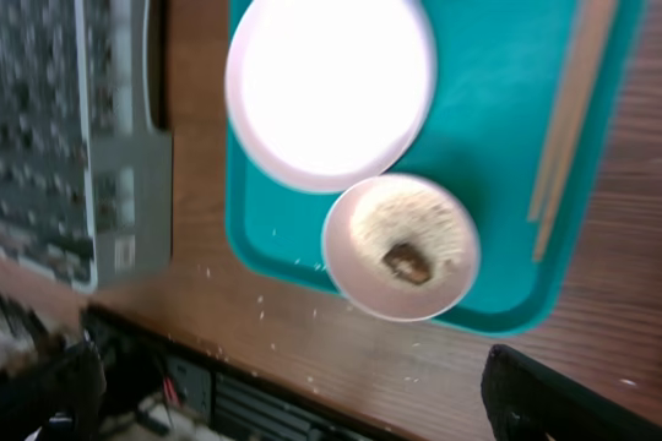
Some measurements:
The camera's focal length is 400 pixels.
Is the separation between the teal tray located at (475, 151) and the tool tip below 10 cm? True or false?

False

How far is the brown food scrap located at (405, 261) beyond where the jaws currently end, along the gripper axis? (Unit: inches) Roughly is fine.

About 8 in

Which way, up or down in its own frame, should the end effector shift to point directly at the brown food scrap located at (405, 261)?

Down

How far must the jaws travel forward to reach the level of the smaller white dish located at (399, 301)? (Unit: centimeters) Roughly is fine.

About 21 cm

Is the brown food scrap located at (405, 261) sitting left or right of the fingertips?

Right

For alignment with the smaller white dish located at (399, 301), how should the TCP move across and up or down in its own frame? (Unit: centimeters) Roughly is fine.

9 cm right; 14 cm down

